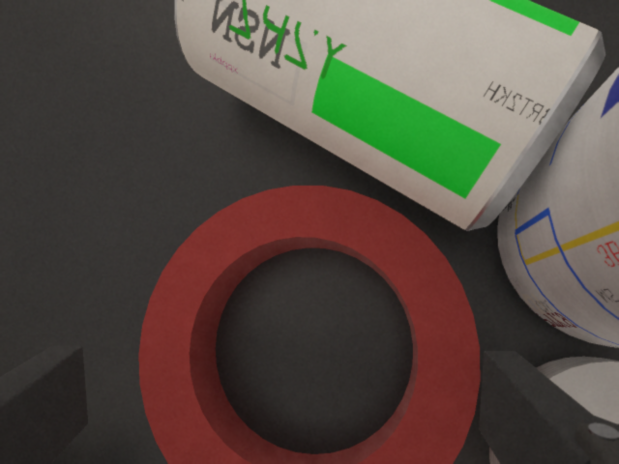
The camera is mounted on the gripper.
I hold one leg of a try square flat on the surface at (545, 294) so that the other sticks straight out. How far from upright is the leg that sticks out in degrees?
About 90°.
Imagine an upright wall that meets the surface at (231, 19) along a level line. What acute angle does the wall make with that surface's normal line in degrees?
About 41°.
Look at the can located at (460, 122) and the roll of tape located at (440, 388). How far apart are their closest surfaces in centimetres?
About 0.6 cm.
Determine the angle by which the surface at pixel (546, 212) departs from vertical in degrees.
About 0°.
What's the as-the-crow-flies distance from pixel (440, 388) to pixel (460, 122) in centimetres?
About 7.9 cm.
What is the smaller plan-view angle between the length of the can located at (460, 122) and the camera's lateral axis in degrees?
About 34°.
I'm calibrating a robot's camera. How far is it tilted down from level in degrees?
About 75°.
